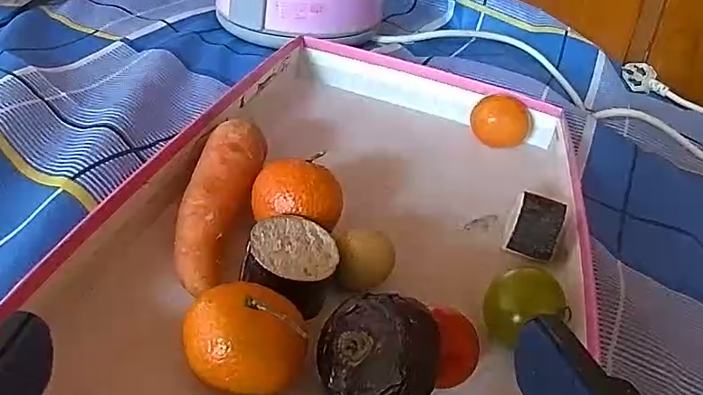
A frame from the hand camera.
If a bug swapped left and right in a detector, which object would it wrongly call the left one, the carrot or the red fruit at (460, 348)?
the red fruit
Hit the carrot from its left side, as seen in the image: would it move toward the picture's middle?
yes
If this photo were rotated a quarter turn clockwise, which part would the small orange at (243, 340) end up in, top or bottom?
top
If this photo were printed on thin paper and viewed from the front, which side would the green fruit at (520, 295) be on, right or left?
right
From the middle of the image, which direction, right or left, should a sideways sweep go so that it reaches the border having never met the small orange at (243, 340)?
right
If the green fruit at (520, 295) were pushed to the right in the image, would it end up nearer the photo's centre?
no
